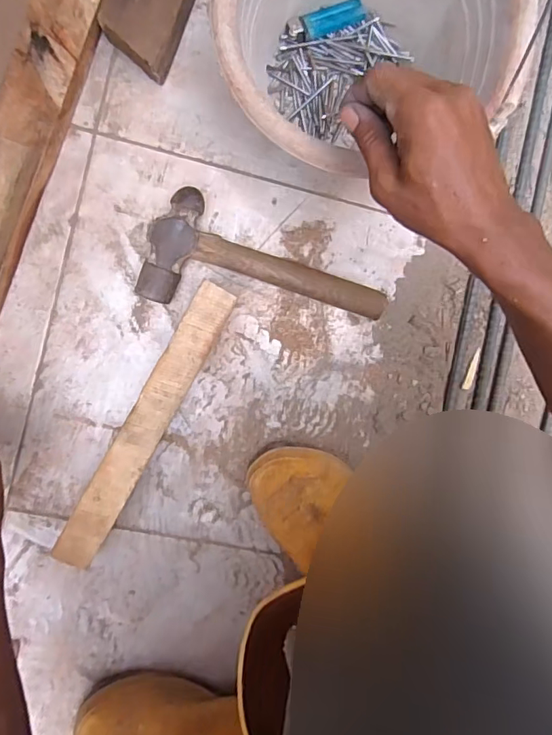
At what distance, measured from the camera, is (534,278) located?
0.874 ft

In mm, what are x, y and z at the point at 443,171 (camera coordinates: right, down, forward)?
(92, -109, 252)

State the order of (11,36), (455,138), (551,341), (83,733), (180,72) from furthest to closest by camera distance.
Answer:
(83,733), (180,72), (11,36), (551,341), (455,138)

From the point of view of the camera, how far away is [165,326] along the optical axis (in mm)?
518

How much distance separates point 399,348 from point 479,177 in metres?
0.30

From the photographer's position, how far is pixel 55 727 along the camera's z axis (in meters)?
0.58

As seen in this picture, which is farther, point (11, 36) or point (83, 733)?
point (83, 733)

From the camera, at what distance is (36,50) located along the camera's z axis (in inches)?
16.63

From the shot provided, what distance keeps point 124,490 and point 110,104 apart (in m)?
0.39

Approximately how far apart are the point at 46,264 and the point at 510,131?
529 millimetres

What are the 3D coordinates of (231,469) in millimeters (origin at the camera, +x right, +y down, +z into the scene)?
(-48, 107, 553)

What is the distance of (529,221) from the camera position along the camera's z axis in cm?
27.0

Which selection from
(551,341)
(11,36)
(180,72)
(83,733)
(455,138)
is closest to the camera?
(455,138)

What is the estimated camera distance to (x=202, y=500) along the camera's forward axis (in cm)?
55.4

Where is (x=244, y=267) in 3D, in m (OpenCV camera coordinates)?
(-0.032, -0.105, 0.490)

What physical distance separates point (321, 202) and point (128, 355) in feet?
0.87

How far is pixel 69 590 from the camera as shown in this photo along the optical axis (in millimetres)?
556

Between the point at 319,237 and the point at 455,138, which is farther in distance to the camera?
the point at 319,237

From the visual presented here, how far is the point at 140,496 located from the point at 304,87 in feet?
1.54

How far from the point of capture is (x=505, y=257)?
26.6cm

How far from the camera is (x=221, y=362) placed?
1.742ft

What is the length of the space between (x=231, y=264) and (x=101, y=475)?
239 mm

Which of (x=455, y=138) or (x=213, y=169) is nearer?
(x=455, y=138)
